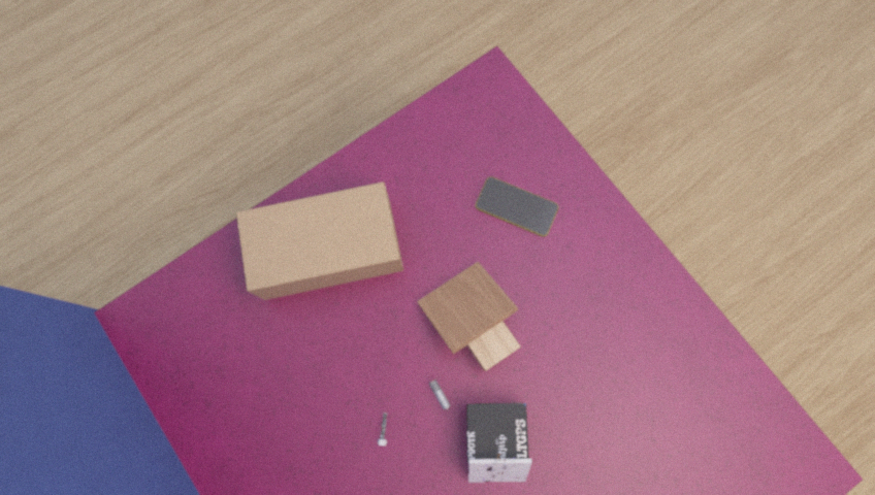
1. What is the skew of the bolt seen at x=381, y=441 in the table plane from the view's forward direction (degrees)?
10
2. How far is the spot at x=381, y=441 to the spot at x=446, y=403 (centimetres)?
12.3
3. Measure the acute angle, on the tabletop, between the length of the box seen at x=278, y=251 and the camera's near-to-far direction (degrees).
82
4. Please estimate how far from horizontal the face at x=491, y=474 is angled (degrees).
67
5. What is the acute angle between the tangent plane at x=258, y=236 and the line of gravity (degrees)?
90
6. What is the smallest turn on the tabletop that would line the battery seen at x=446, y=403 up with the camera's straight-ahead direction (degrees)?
26
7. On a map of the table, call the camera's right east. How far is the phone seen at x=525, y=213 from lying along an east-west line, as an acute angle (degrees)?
24
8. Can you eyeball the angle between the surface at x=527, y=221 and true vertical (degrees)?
90
